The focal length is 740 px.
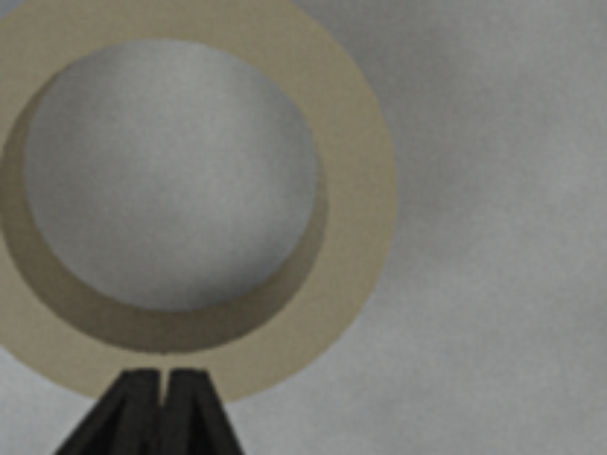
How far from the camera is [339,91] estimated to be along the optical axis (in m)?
0.161

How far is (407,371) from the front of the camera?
0.215m

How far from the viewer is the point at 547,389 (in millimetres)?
221

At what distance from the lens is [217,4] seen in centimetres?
15.2

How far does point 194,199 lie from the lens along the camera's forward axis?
191 mm

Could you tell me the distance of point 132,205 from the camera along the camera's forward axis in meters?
0.190
